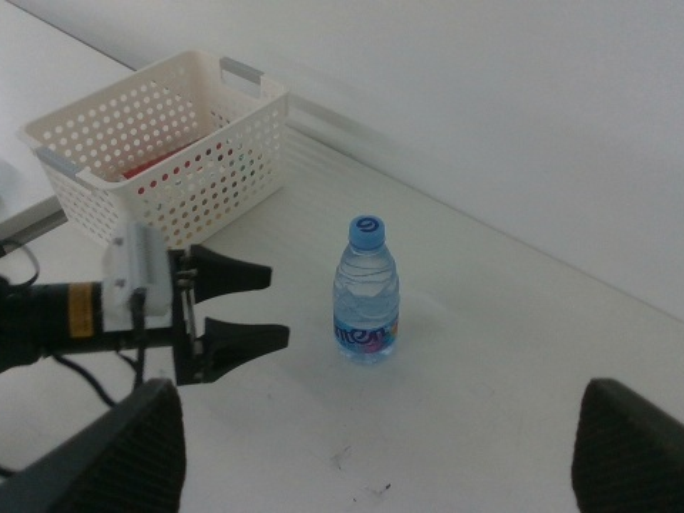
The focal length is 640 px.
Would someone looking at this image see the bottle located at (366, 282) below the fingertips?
No
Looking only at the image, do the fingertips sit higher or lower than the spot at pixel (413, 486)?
Higher
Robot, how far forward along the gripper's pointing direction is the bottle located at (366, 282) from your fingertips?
Roughly 419 millimetres
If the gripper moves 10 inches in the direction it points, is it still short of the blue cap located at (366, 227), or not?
Yes
